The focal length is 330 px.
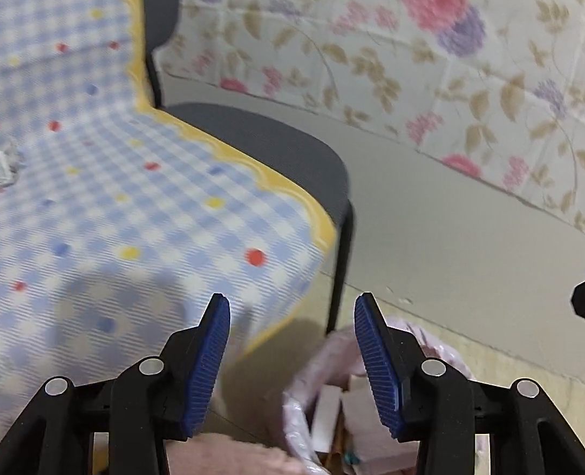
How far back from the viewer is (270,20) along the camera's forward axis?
53.7 cm

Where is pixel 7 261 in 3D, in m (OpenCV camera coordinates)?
(-0.230, 0.023, 0.195)

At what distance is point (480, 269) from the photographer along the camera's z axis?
628 mm

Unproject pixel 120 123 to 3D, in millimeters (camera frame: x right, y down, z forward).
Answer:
(-249, -161, 414)

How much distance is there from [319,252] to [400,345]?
205 millimetres

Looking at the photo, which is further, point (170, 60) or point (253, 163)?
point (170, 60)

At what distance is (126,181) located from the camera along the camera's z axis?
0.30 metres

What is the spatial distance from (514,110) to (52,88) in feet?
2.31

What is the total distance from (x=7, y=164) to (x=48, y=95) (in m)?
0.13

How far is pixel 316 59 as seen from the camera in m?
0.55

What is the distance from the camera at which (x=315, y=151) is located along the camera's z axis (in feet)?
1.23

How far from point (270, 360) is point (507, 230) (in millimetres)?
552

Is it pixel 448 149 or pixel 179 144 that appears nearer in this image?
pixel 179 144

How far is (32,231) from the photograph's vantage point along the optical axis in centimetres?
22.9

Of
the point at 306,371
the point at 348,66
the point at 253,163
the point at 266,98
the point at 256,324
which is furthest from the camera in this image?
the point at 266,98

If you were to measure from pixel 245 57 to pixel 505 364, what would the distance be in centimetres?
97.1

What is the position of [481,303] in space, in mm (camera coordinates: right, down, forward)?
(438, 158, 675)

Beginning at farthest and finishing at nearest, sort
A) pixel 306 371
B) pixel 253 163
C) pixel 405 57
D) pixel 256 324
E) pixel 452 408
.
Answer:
pixel 405 57
pixel 306 371
pixel 253 163
pixel 256 324
pixel 452 408

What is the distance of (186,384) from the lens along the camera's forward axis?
0.07 meters

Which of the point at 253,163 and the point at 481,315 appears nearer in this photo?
the point at 253,163

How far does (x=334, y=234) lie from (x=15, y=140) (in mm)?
439

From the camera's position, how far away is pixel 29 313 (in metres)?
0.17

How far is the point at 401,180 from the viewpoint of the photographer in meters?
0.61
